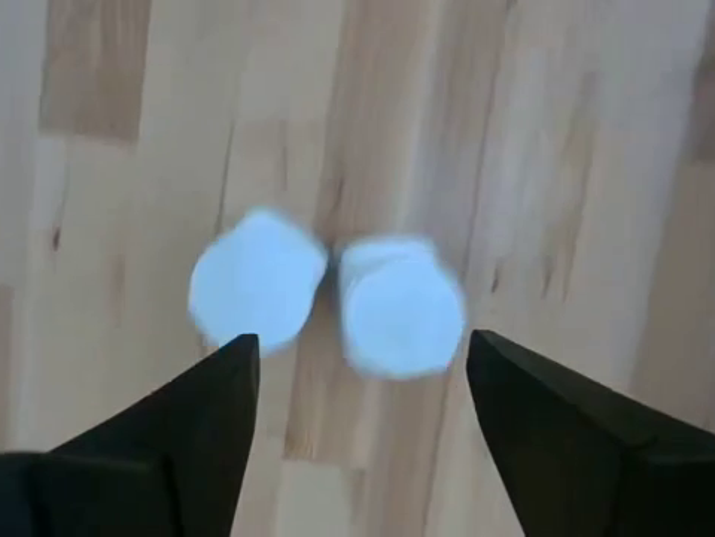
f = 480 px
Query: please estimate depth for point column 550, row 255
Answer in a sentence.
Result: The camera is separated from point column 550, row 255 by 249 millimeters.
Query: Taking point column 112, row 69 as the reference, how far behind it is point column 589, row 263 in depth? Answer in a sentence.
Result: Depth-wise, point column 589, row 263 exceeds point column 112, row 69 by 37 millimeters.
Query: Tell me the distance from the viewpoint to point column 629, row 266. Answer in a sentence.
Result: Point column 629, row 266 has a depth from the camera of 254 millimeters.
Query: I want to know how far point column 228, row 145 is from the camera. Answer in a sentence.
Result: From the look of it, point column 228, row 145 is 224 millimeters from the camera.
Query: Tell me the distance from the camera to point column 216, row 35. Answer in a sentence.
Result: The distance from the camera to point column 216, row 35 is 219 millimeters.
Query: What's the z-distance of point column 325, row 495 from the camera? Answer in a sentence.
Result: The z-distance from the camera to point column 325, row 495 is 246 millimeters.
Query: Find the distance between point column 228, row 145 and point column 216, row 35. Answer in a sentence.
Result: The actual distance between point column 228, row 145 and point column 216, row 35 is close to 50 millimeters.
